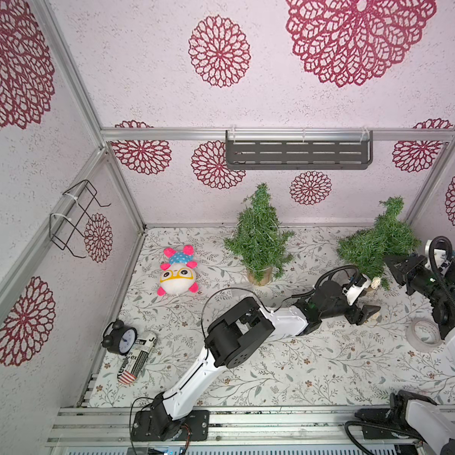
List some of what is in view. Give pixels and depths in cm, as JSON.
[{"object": "black alarm clock", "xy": [113, 332], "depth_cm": 84.4}]
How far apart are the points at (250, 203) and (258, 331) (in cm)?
35.8
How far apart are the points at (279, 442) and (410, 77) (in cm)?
108.9
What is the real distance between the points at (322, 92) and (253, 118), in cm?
22.6
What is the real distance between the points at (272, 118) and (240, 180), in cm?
26.7
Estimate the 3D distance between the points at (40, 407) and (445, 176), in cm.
145.1
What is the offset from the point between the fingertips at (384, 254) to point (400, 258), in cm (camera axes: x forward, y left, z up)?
-3.3, -2.8, -1.0
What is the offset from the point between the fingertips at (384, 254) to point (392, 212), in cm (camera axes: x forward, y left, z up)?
2.1, -3.1, 11.5
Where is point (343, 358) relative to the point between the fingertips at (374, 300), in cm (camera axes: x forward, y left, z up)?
0.9, 9.1, -18.0
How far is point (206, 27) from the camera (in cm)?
73.6
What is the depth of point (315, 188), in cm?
115.4
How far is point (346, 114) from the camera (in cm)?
91.7
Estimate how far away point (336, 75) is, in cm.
83.0
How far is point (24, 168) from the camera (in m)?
0.663
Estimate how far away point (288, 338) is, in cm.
91.8
